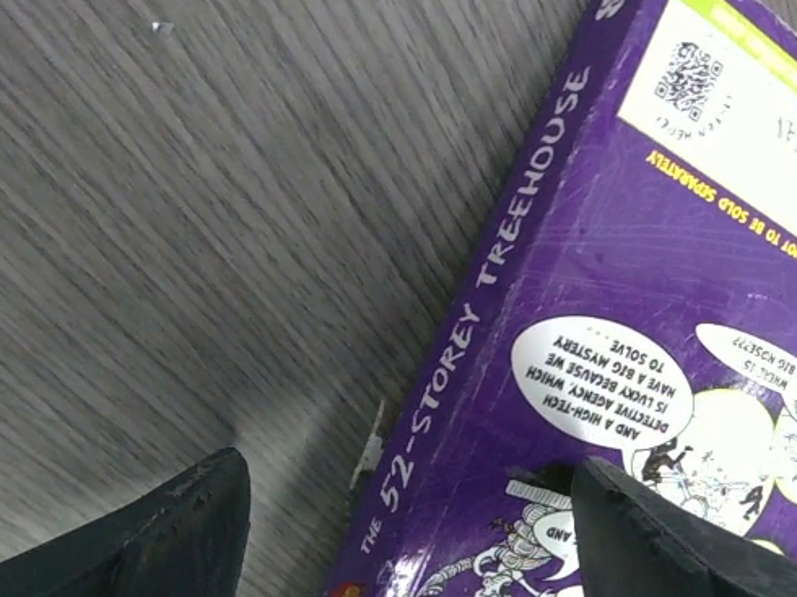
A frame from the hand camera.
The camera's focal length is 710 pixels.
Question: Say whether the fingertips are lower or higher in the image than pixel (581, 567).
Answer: higher

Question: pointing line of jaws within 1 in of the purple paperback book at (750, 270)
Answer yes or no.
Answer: no

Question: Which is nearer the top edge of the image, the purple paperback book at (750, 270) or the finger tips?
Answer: the purple paperback book at (750, 270)

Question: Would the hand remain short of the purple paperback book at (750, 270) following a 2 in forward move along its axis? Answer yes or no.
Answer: no

